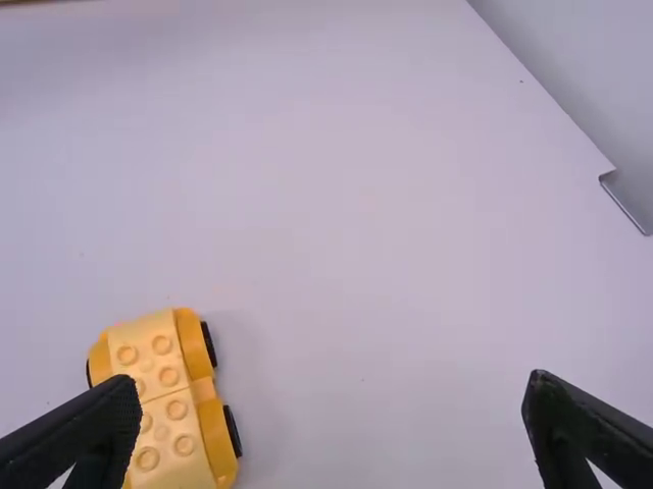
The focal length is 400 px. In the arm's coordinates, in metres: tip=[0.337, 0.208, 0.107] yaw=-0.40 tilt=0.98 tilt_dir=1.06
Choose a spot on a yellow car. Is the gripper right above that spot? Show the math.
Yellow car: pixel (187, 447)
Spot straight below the gripper: (288, 440)
Offset right in the picture ≈ -0.048 m
Offset up in the picture ≈ -0.006 m
Picture right, in the arm's axes = (cos(yaw), sin(yaw)) = (cos(-0.40), sin(-0.40)) = (0.921, -0.389)
Picture up, in the arm's axes = (-sin(yaw), cos(yaw)) = (0.389, 0.921)
Move = offset right × picture right + offset up × picture up = -0.048 × (0.921, -0.389) + (-0.006) × (0.389, 0.921) = (-0.047, 0.013) m
New position = tip + move = (0.337, 0.208) + (-0.047, 0.013) = (0.290, 0.221) m
Distance to move = √((-0.047)² + 0.013²) = 0.049 m
Lined up (within 0.02 m)? 0.049 ≥ 0.02, so no
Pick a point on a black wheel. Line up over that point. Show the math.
Black wheel: pixel (205, 326)
Spot straight below the gripper: (288, 440)
Offset right in the picture ≈ -0.051 m
Offset up in the picture ≈ 0.056 m
Picture right, in the arm's axes = (cos(yaw), sin(yaw)) = (cos(-0.40), sin(-0.40)) = (0.921, -0.389)
Picture up, in the arm's axes = (-sin(yaw), cos(yaw)) = (0.389, 0.921)
Move = offset right × picture right + offset up × picture up = -0.051 × (0.921, -0.389) + 0.056 × (0.389, 0.921) = (-0.025, 0.071) m
New position = tip + move = (0.337, 0.208) + (-0.025, 0.071) = (0.312, 0.279) m
Distance to move = √((-0.025)² + 0.071²) = 0.075 m
Lined up to begin with (within 0.02 m)? 0.075 ≥ 0.02, so no
